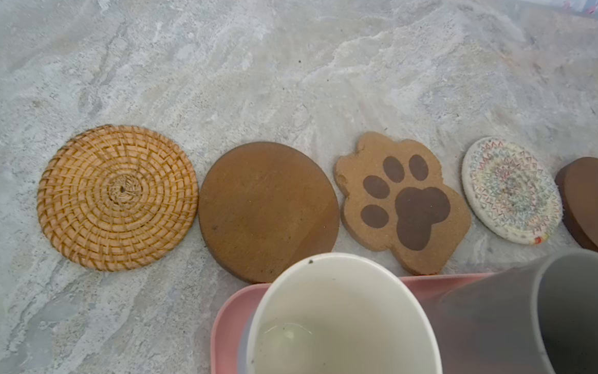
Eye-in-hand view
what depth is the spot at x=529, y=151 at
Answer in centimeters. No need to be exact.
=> About 39 centimeters
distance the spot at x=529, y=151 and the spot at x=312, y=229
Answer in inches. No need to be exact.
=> About 11 inches
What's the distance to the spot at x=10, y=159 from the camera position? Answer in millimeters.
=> About 234 millimeters
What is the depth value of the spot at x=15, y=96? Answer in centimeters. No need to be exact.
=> About 26 centimeters
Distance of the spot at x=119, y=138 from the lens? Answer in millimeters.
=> About 258 millimeters
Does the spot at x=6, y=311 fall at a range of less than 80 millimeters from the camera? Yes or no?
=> No
